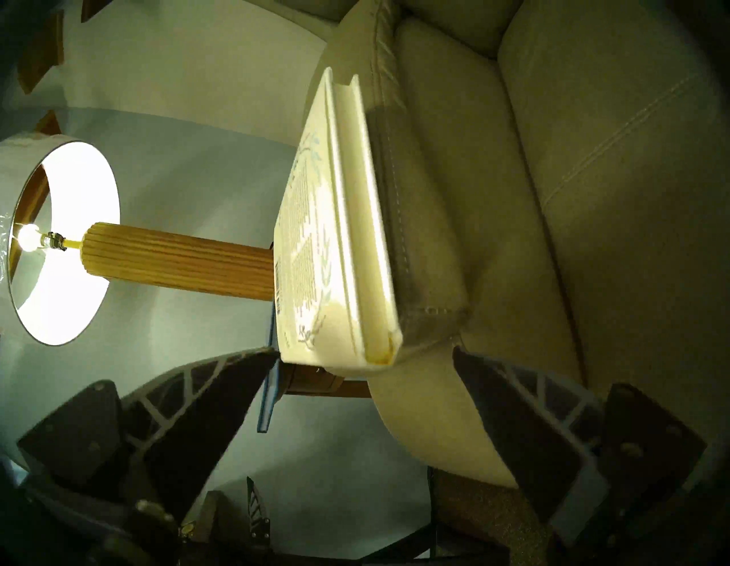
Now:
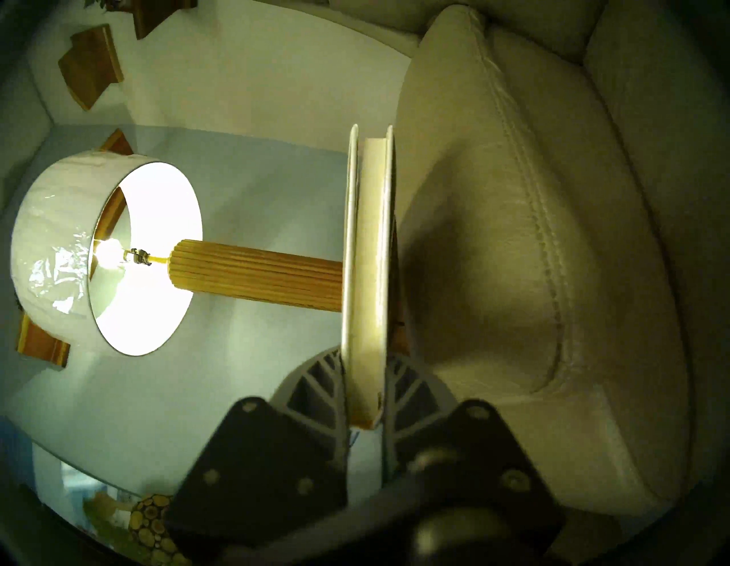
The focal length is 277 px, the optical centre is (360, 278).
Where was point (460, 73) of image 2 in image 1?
[353, 55]
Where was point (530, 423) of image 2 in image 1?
[403, 387]
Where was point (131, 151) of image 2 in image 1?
[59, 131]
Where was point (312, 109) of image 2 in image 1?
[247, 94]
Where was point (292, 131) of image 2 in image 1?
[226, 115]
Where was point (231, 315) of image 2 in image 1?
[155, 305]
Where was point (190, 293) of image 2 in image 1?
[105, 281]
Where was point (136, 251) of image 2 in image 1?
[52, 235]
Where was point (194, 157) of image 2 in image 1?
[122, 139]
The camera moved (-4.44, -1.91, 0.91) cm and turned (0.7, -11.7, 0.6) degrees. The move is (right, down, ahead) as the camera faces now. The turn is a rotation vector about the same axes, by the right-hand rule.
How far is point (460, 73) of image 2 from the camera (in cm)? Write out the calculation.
Match in image 1: (353, 55)
Lens distortion: too large to triangulate
Estimated depth ≈ 20.1 cm
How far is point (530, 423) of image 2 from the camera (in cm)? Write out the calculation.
Match in image 1: (403, 387)
Lens distortion: too large to triangulate
Estimated depth ≈ 16.2 cm
